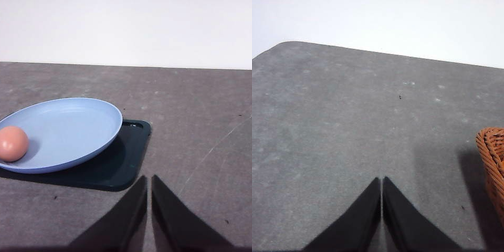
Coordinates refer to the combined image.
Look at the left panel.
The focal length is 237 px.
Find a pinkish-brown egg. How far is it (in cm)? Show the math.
Pixel: (11, 143)
Edge pixels: (10, 125), (10, 162)
Size in pixels = 162 - 125 = 37 px
Physical size ≈ 5.2 cm
Distance = focal length * physical size / size in pixels = 237 * 5.2 / 37 = 33.3 cm
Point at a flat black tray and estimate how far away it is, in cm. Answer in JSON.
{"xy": [128, 157], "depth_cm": 33.9}
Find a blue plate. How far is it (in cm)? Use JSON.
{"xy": [76, 128], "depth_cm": 39.4}
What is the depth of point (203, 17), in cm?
63.8
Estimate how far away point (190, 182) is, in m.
0.30
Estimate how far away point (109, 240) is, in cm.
6.8
